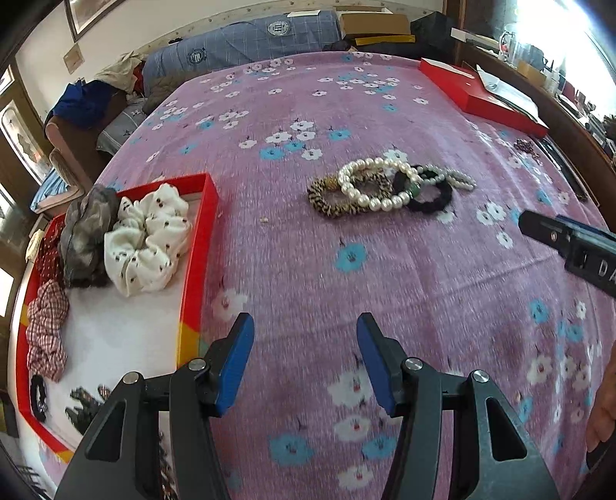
<question>Could you estimate how far point 274,306 is from the camera?</question>
<answer>Roughly 14.6 centimeters.</answer>
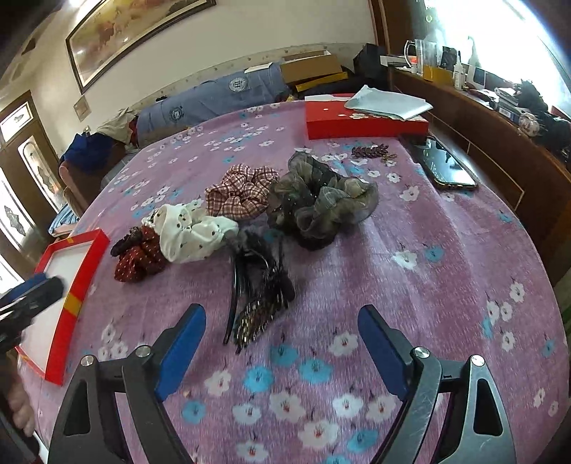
<question>Could you estimate how far point 173,168 is from the camera?</question>
<answer>Roughly 40.4 centimeters.</answer>
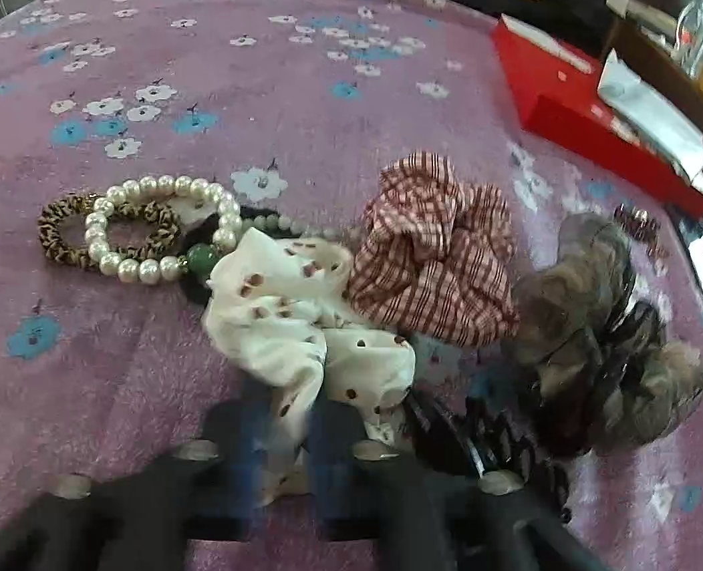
<question>Could you estimate how far point 180,100 is from the camera?</question>
<answer>Roughly 22.6 centimeters.</answer>
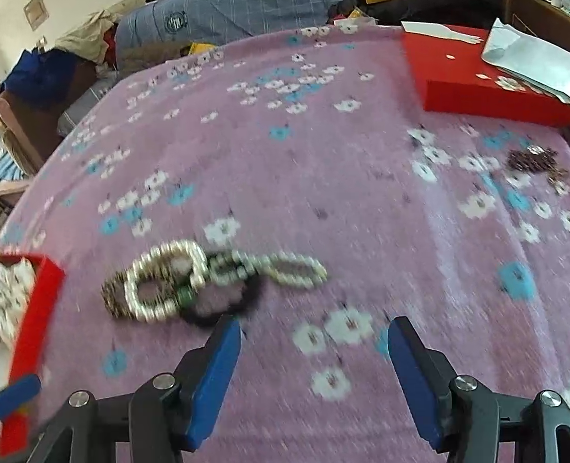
<question>Could you estimate how far point 181,182 is from the camera?</question>
<answer>Roughly 27.4 centimeters.</answer>
